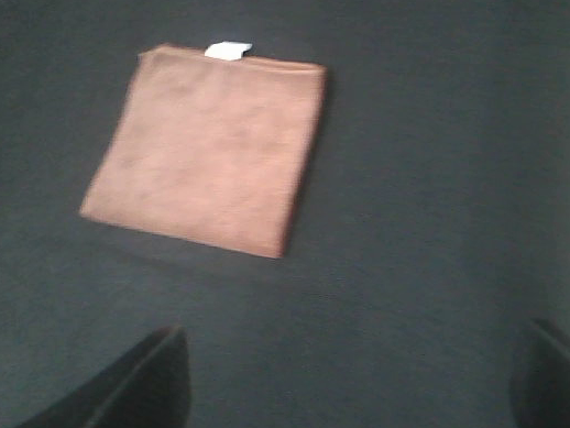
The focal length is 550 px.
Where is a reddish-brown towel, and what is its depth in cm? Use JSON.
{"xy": [203, 167], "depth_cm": 45.3}
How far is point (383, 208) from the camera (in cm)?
43.0
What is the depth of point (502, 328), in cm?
38.9
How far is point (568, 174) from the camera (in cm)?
41.3
